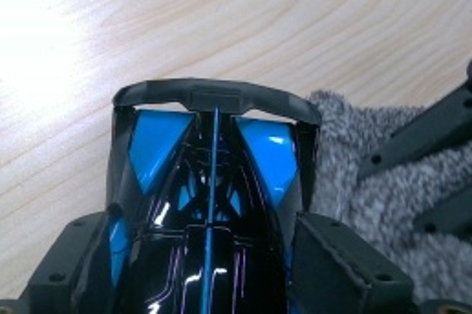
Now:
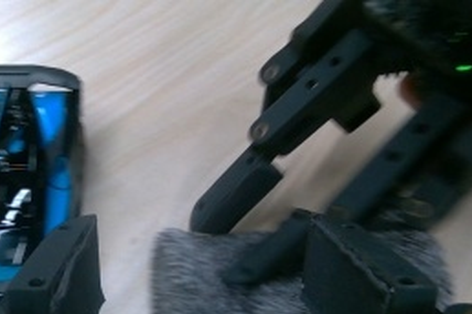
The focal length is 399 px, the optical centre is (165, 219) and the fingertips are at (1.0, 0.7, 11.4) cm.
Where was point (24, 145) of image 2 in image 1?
[243, 201]
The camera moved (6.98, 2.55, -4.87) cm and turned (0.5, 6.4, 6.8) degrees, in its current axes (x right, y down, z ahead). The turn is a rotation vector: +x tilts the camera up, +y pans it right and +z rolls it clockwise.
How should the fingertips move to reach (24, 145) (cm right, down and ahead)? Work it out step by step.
In image 1: (243, 201)
Lens distortion: small
With the camera's turn undone = (243, 201) rotated by (-0.5, -6.4, -6.8) degrees = (195, 198)
Parallax in x = 195 − 24 = 171 px
Pixels from centre = 195 − 165 = 30 px
Depth = (focal length × move right − pixels from centre × move ahead) / parallax = (399 × 6.98 − 30 × (-4.87)) / 171 = (2785.02 − (-146.1)) / 171 = 2931.12 / 171 = 17.1 cm
Right of the camera = (x − centre x) × depth / focal length = (24 − 165) × 17.1 / 399 = -6.0 cm
Down from the camera = (y − centre y) × depth / focal length = (145 − 219) × 17.1 / 399 = -3.2 cm
Offset = (right, down, depth) − fingertips = (-6.0, -3.2, 17.1) − (1.0, 0.7, 11.4) = (-7.0, -3.9, 5.7) cm
If I closed now, would that point be between the fingertips? no
